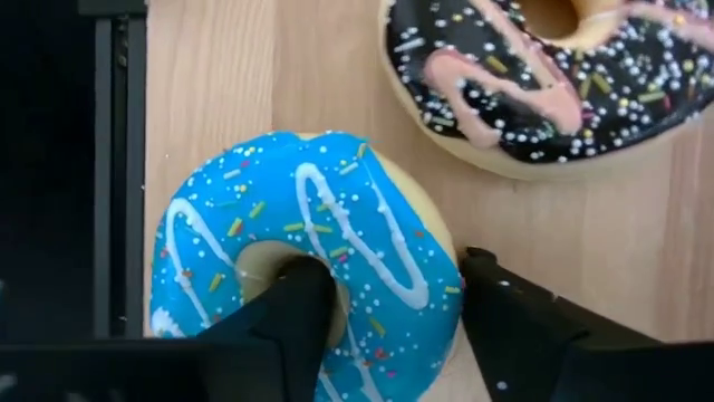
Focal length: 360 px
Q1. How should the jaws travel relative to themselves to get to the chocolate sprinkled donut near [548, 77] in cm? Just the number. Use signs: + is right and up and forward.
A1. 3, 5, -2

